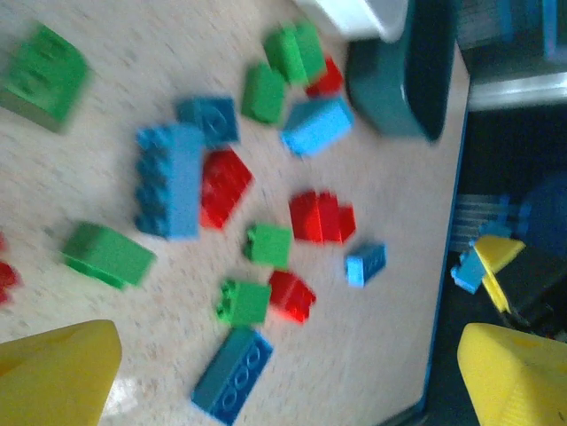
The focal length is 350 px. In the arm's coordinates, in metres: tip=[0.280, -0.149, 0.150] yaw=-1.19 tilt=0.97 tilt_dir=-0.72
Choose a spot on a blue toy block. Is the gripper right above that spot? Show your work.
Blue toy block: pixel (227, 382)
Where the gripper would land: (104, 273)
Gap right in the picture: about 0.081 m
Gap up in the picture: about -0.095 m
Picture right, in the arm's axes = (cos(yaw), sin(yaw)) = (cos(-1.19), sin(-1.19)) = (0.372, -0.928)
Picture up, in the arm's axes = (-sin(yaw), cos(yaw)) = (0.928, 0.372)
Move = gap right * picture right + gap up * picture up = 0.081 * (0.372, -0.928) + (-0.095) * (0.928, 0.372) = (-0.058, -0.111) m
New position = tip + move = (0.280, -0.149) + (-0.058, -0.111) = (0.222, -0.260) m
Length of the move = sqrt((-0.058)^2 + (-0.111)^2) = 0.125 m
Lined up (within 0.02 m)? 0.125 >= 0.02, so no
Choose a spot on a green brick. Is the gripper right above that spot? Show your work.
Green brick: pixel (44, 80)
Where the gripper would land: (104, 273)
Gap right in the picture: about -0.019 m
Gap up in the picture: about 0.083 m
Picture right, in the arm's axes = (cos(yaw), sin(yaw)) = (cos(-1.19), sin(-1.19)) = (0.372, -0.928)
Picture up, in the arm's axes = (-sin(yaw), cos(yaw)) = (0.928, 0.372)
Move = gap right * picture right + gap up * picture up = -0.019 * (0.372, -0.928) + 0.083 * (0.928, 0.372) = (0.070, 0.049) m
New position = tip + move = (0.280, -0.149) + (0.070, 0.049) = (0.350, -0.100) m
Length of the move = sqrt(0.070^2 + 0.049^2) = 0.085 m
Lined up (within 0.02 m)? 0.085 >= 0.02, so no
